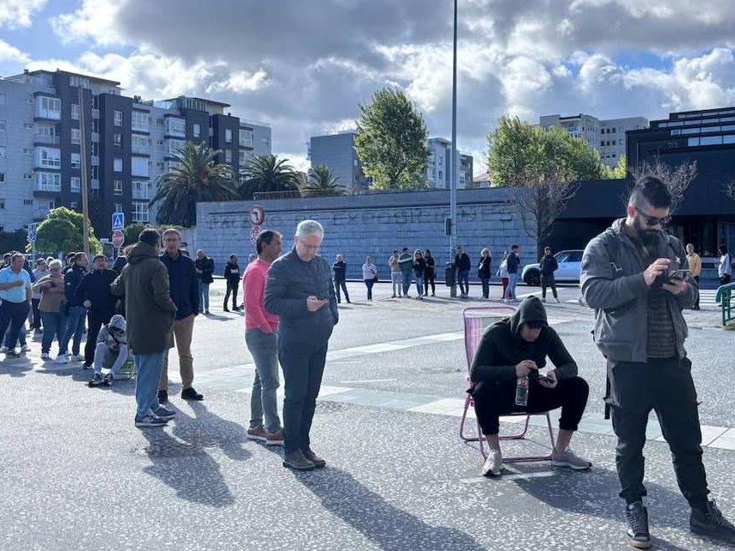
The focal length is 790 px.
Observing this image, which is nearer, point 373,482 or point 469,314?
point 373,482

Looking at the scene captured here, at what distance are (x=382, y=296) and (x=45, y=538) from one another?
24016 mm

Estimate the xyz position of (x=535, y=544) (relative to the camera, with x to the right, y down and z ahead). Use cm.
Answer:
(90, 143, 423)

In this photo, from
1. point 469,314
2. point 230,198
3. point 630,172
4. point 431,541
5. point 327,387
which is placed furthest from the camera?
point 230,198

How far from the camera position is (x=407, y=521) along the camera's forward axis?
183 inches

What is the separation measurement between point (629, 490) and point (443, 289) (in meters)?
28.2

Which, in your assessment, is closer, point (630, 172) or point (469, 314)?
point (469, 314)

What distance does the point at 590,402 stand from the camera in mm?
8294

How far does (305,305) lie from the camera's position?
587cm

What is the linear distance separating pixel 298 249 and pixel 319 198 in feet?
131

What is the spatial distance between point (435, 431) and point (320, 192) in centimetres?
4096

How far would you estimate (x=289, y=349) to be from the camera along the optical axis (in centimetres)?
591

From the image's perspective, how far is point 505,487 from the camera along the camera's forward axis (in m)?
5.28

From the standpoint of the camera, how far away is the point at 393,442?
6.57 m

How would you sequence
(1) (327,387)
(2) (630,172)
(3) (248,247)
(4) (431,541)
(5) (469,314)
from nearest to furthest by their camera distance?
(4) (431,541)
(5) (469,314)
(1) (327,387)
(2) (630,172)
(3) (248,247)

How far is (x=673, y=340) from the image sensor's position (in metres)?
4.16

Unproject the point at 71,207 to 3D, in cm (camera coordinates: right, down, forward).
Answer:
(-2947, -680, 7998)

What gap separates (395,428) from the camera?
7.06 meters

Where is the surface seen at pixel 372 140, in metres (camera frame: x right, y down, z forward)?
(0.37, -9.59, 56.05)

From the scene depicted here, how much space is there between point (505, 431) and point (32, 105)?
81.0m

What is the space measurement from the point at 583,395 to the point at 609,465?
1.77 feet

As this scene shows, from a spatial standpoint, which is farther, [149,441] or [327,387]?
[327,387]

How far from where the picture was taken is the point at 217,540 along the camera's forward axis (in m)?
4.43
